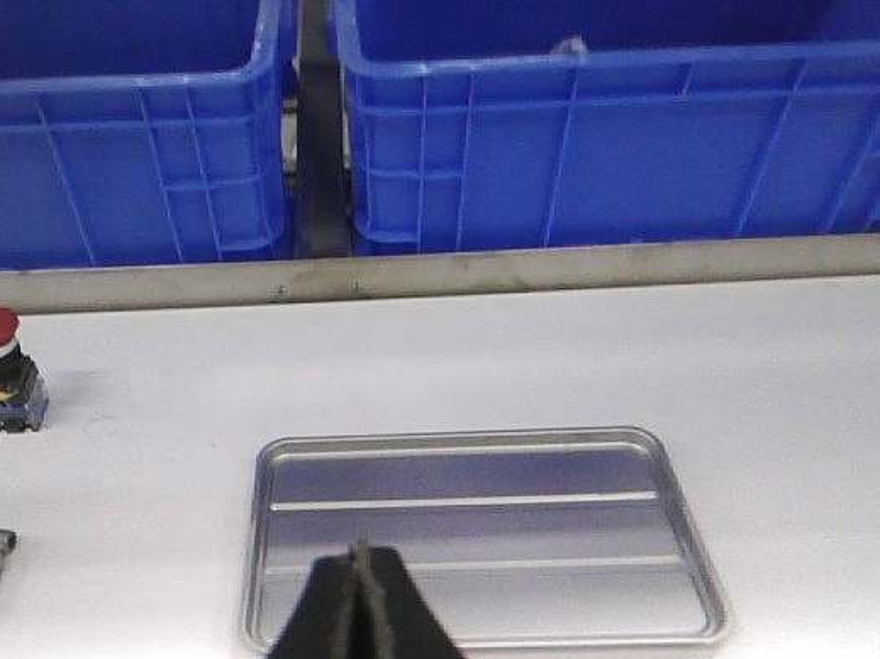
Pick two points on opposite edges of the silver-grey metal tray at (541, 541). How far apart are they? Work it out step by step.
Real size ≈ 23.4 cm
Edge pixels: (251, 545), (697, 536)
Apparent size = sqrt((697 - 251)^2 + (545 - 536)^2) = 446 px
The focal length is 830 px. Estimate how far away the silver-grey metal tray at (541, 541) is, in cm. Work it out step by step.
Distance from the camera = focal length * real size / apparent size = 830 * 23.4 / 446 = 43.5 cm
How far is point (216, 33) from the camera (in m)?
0.79
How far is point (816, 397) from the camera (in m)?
0.52
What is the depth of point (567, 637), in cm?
40.2
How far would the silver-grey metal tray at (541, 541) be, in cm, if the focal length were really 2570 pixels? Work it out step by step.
Distance from the camera = focal length * real size / apparent size = 2570 * 23.4 / 446 = 134.8 cm
